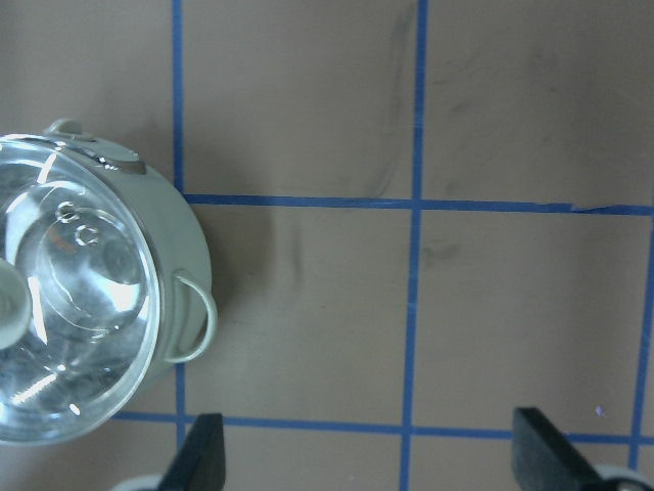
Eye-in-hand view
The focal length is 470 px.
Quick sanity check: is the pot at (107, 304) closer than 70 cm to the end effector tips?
yes
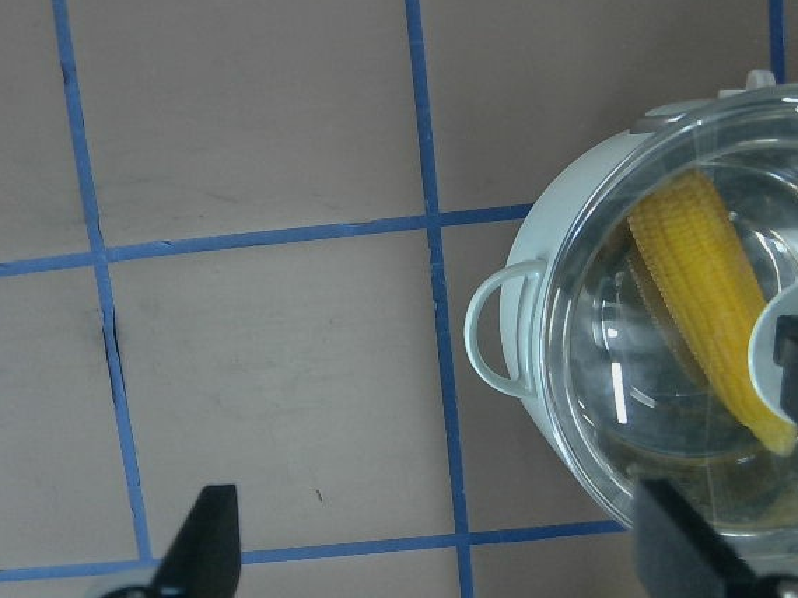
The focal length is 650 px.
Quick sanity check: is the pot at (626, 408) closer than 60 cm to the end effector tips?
yes
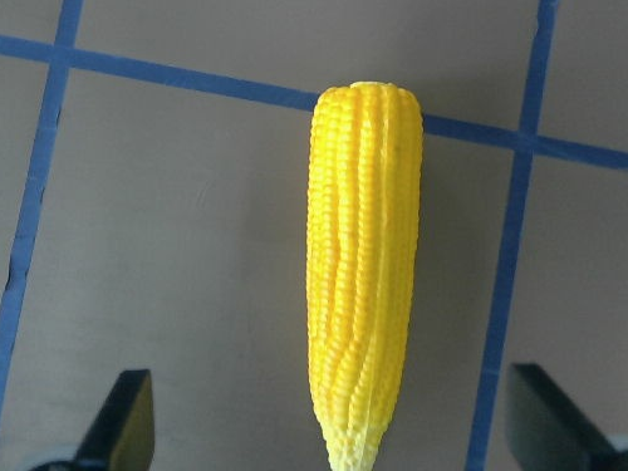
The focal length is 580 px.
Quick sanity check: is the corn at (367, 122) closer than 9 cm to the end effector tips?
no
